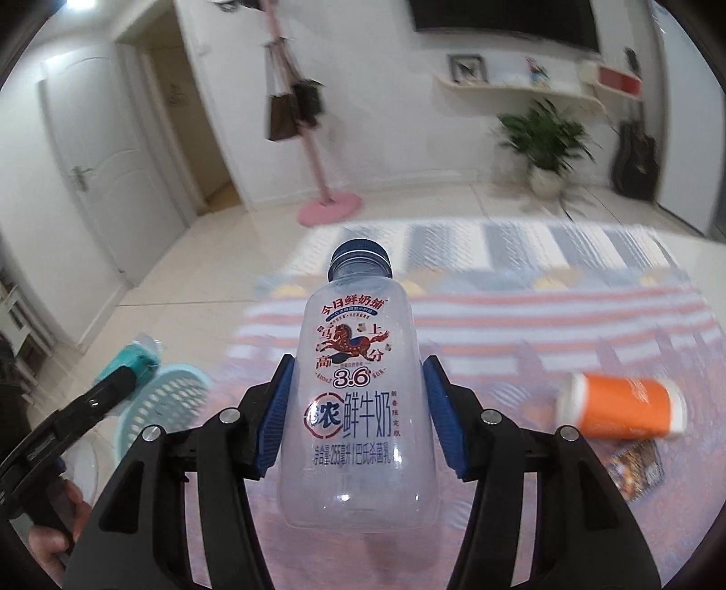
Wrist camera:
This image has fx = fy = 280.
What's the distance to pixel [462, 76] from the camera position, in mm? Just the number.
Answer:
1039
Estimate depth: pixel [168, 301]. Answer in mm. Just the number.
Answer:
1246
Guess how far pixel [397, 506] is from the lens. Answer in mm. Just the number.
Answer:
71
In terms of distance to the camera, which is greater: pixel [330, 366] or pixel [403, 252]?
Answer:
pixel [403, 252]
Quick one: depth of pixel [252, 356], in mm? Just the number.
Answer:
315
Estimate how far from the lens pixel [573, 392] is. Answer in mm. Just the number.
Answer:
158
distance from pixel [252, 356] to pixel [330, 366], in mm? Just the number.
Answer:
245
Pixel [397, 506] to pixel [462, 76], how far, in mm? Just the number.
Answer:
1609
